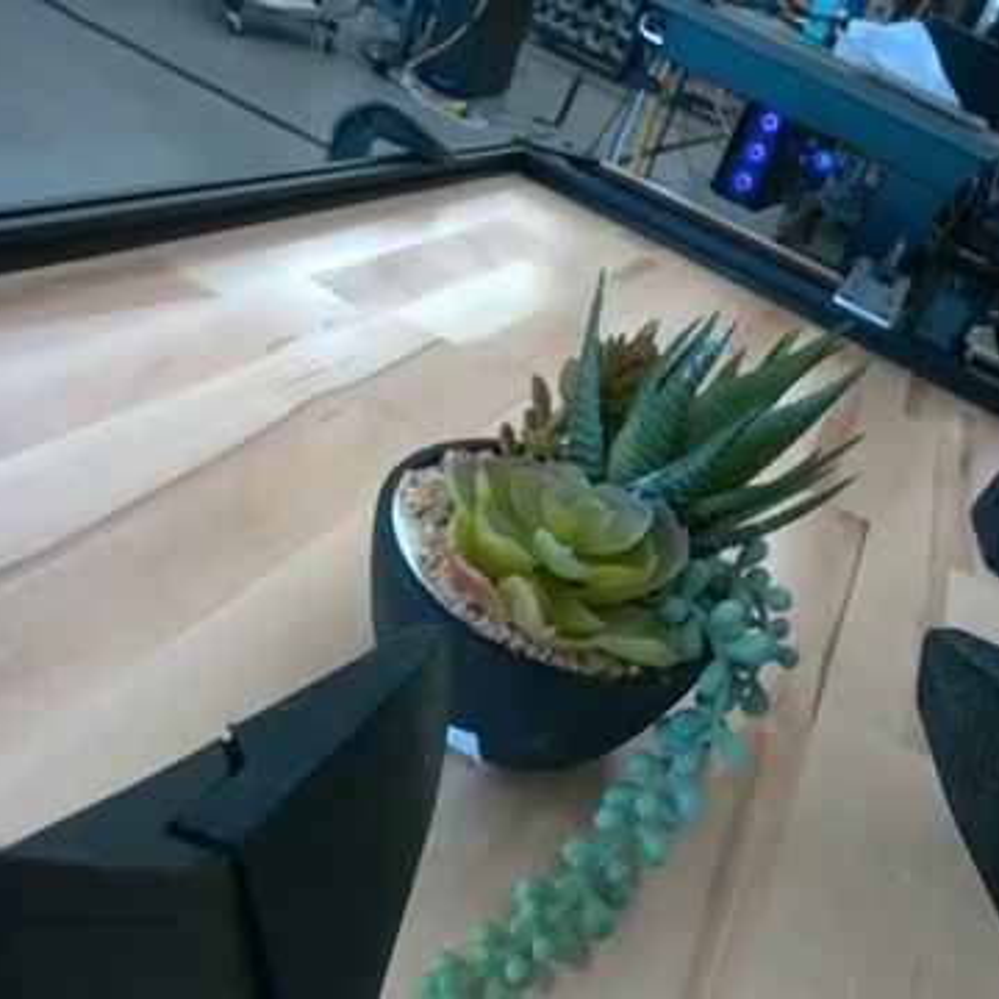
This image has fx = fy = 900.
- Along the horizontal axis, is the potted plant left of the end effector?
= yep
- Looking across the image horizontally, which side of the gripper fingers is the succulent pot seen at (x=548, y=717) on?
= left
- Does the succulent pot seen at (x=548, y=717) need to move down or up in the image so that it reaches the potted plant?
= up
